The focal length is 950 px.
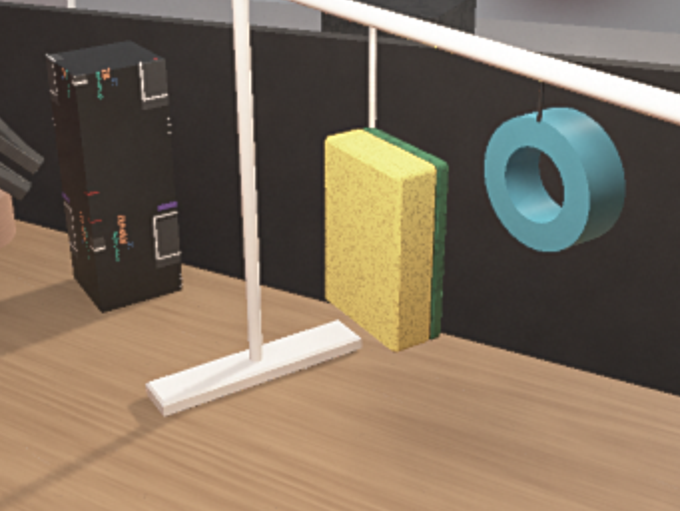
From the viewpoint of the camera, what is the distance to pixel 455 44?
40.8 cm

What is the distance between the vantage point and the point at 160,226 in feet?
2.48

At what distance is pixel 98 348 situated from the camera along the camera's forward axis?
714mm

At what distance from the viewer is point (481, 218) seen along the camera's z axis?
99.0 centimetres

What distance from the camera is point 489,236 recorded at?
0.99 metres

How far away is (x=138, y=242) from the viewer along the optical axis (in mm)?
750

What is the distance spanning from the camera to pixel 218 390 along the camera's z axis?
0.66 meters

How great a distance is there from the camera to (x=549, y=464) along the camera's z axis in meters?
0.61
